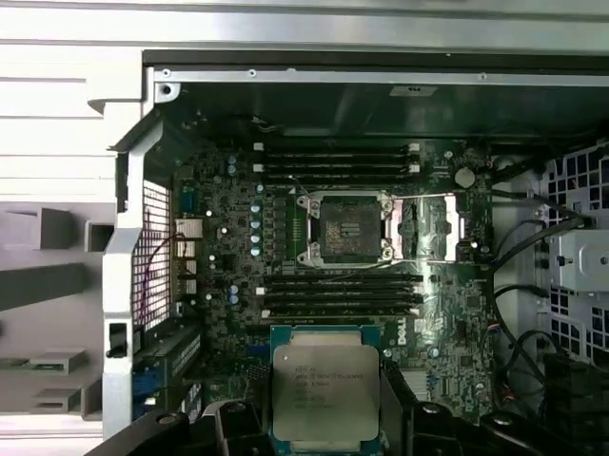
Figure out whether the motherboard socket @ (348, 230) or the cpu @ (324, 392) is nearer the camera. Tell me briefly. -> The cpu is the nearer one.
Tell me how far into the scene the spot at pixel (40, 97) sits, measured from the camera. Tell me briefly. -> Maybe 38.3 cm.
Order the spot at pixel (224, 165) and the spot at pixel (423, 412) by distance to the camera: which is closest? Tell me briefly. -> Closer: the spot at pixel (423, 412)
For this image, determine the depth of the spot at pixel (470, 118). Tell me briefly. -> Close to 31.1 cm.
